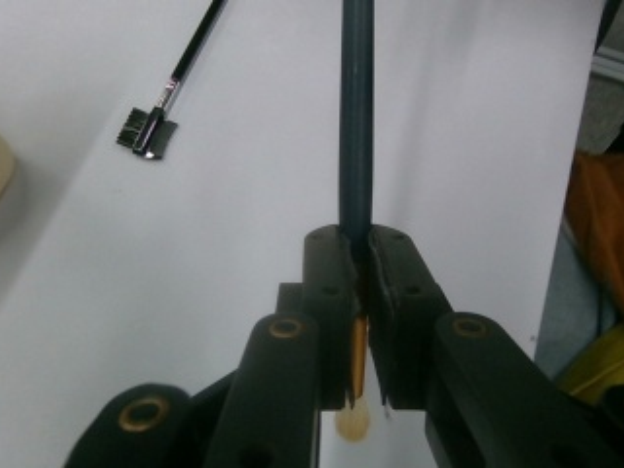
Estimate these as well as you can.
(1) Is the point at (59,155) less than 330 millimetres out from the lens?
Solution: Yep
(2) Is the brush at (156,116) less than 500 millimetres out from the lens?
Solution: Yep
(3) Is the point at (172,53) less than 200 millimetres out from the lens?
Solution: Nope
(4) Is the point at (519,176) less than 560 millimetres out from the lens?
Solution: Yep
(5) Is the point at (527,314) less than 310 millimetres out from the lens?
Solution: Yep
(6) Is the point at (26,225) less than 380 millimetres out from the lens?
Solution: Yep
